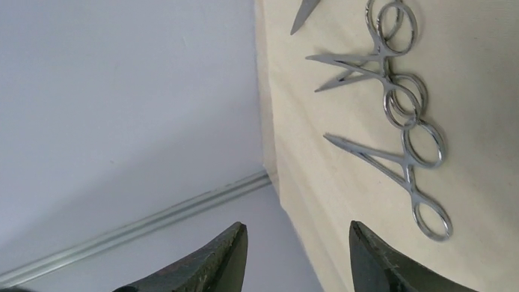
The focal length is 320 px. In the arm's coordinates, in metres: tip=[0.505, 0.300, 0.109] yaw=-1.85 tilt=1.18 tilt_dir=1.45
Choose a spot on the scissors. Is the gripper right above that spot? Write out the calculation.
Scissors: pixel (382, 52)
Spot straight below the gripper: (442, 171)
Error right in the image ≈ -0.064 m
Error up in the image ≈ 0.028 m
Image right, in the arm's axes = (cos(yaw), sin(yaw)) = (cos(-1.85), sin(-1.85)) = (-0.276, -0.961)
Image up, in the arm's axes = (-sin(yaw), cos(yaw)) = (0.961, -0.276)
Move = error right × image right + error up × image up = -0.064 × (-0.276, -0.961) + 0.028 × (0.961, -0.276) = (0.045, 0.054) m
Target = tip + move = (0.505, 0.300) + (0.045, 0.054) = (0.550, 0.354) m
Distance to move = √(0.045² + 0.054²) = 0.070 m
Lined up (within 0.02 m)? 0.070 ≥ 0.02, so no
